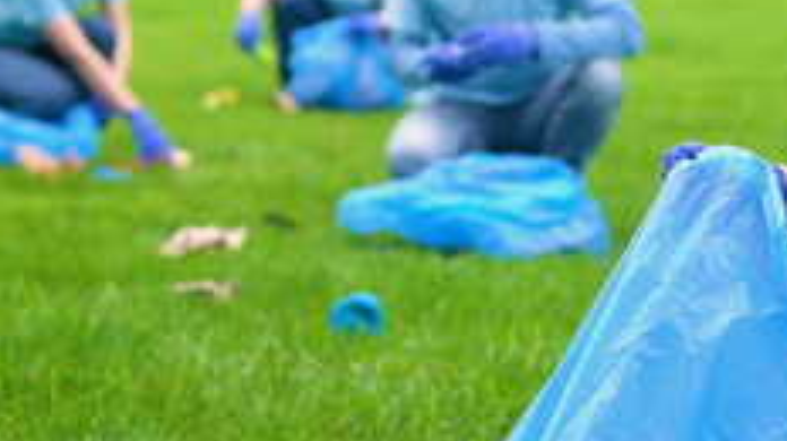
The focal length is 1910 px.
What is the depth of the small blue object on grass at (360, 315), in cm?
417.2
